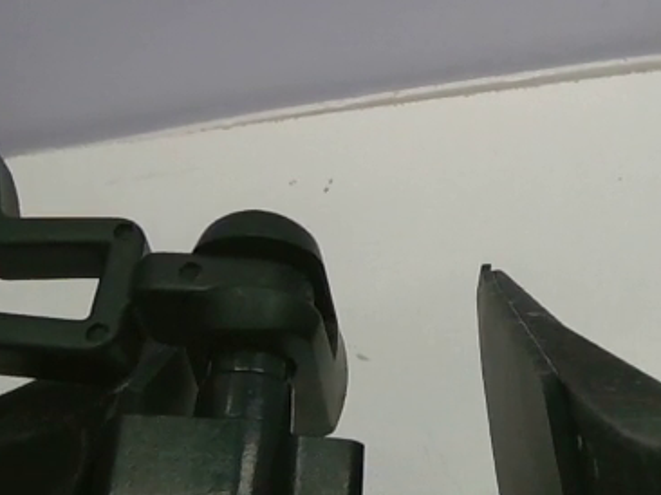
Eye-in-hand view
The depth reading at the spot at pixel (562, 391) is 8 cm.
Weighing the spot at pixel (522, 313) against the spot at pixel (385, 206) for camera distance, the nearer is the spot at pixel (522, 313).
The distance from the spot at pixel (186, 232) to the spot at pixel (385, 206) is 13 cm.
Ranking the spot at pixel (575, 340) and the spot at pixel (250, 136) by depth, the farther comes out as the spot at pixel (250, 136).
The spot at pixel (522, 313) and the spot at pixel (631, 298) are 36 cm apart.
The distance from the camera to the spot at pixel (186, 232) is 48 cm.
